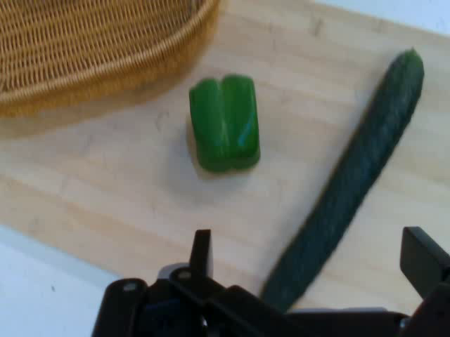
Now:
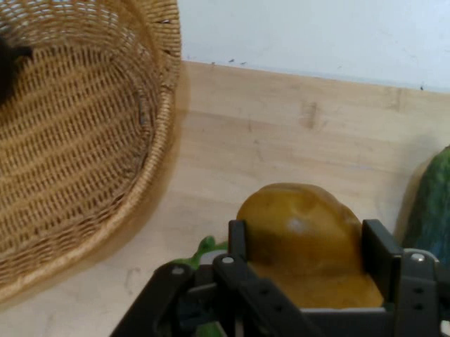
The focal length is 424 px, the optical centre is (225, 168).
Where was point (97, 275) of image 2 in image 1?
[134, 113]
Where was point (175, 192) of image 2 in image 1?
[206, 64]
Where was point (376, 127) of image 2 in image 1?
[362, 40]
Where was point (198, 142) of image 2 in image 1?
[229, 34]
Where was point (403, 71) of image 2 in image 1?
[386, 11]
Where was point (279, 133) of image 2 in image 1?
[291, 36]
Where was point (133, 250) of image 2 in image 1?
[166, 100]
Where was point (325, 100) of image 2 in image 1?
[328, 19]
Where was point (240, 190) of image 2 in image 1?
[256, 69]
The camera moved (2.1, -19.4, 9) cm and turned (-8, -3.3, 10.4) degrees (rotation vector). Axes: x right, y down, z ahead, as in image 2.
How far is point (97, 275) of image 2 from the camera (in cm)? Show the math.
In image 1: (134, 113)
Lens distortion: small
With the camera's turn undone = (134, 113) rotated by (8, 3.3, -10.4) degrees = (143, 68)
Shift in y = 68 - 275 = -207 px
Pixels from centre = 68 - 168 = -100 px
Depth = (focal length * move down - pixels from centre * move ahead) / shift = (424 * (-19.4) - (-100) * 9) / (-207) = (-8225.6 - (-900)) / (-207) = -7325.6 / (-207) = 35.4 cm
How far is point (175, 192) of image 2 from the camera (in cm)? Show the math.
In image 1: (206, 64)
Lens distortion: small
With the camera's turn undone = (206, 64) rotated by (8, 3.3, -10.4) degrees = (205, 2)
Shift in y = 2 - 192 = -190 px
Pixels from centre = 2 - 168 = -166 px
Depth = (focal length * move down - pixels from centre * move ahead) / shift = (424 * (-19.4) - (-166) * 9) / (-190) = (-8225.6 - (-1494)) / (-190) = -6731.6 / (-190) = 35.4 cm
